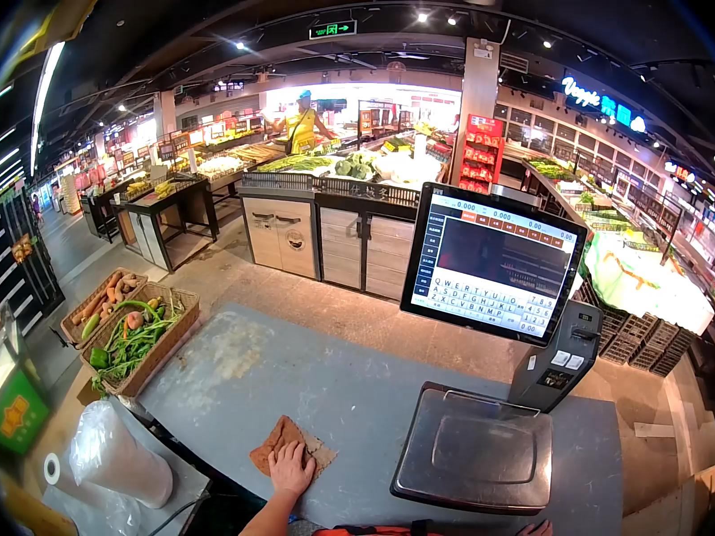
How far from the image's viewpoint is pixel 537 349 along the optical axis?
0.53m

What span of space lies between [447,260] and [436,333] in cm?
91.4

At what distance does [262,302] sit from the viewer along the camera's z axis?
2022 mm

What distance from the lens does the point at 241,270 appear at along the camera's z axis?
237.4 cm

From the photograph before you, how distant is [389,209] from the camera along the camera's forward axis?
5.766ft

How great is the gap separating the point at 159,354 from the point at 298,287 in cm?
152.3

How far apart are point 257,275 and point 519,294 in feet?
7.23

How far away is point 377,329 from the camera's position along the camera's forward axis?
1857 millimetres

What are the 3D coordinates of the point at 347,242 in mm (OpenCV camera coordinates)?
(-71, -184, 1970)

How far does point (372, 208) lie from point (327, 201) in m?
0.33

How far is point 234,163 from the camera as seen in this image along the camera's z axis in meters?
2.91

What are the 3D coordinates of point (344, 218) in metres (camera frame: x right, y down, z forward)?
(-0.093, -0.340, 1.889)

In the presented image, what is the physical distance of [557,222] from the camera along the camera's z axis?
42.2 centimetres

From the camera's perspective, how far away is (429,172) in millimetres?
1895

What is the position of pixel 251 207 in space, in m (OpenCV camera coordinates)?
(-0.863, -0.504, 2.099)

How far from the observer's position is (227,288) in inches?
84.90

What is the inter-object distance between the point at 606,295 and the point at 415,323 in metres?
1.37
